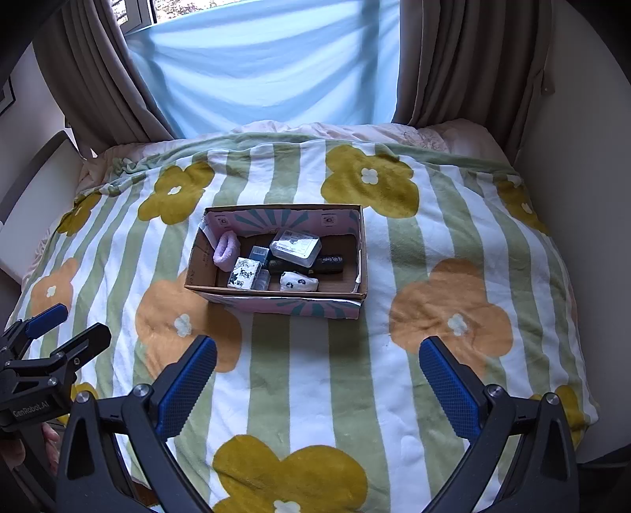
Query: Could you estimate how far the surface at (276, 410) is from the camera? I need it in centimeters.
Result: About 35.9 cm.
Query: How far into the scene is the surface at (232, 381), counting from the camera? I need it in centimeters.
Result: About 39.3 cm.
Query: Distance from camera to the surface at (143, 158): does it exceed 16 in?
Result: Yes.
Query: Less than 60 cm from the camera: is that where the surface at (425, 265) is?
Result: Yes.
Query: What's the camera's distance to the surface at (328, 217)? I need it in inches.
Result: About 17.6 in.
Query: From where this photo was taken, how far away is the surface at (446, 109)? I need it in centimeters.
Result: About 65.4 cm.
